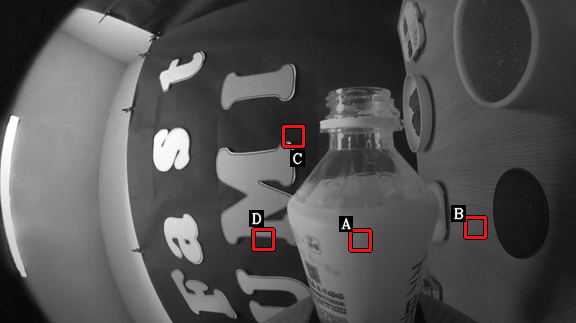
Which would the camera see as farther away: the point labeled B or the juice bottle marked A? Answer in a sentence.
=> Comparing the juice bottle marked A and the point labeled B, the more distant object is the point labeled B.
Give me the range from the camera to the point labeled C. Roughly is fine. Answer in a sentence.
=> Looking through the camera, the point labeled C is about 80 cm away.
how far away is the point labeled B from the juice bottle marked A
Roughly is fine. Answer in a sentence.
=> The segment joining the juice bottle marked A and the point labeled B has a length of 36 cm.
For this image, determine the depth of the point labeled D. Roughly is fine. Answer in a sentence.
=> Along the camera's viewing axis, the point labeled D is 80 cm out.
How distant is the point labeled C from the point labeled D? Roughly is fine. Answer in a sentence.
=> distance from the point labeled D to the point labeled C is roughly 39 cm
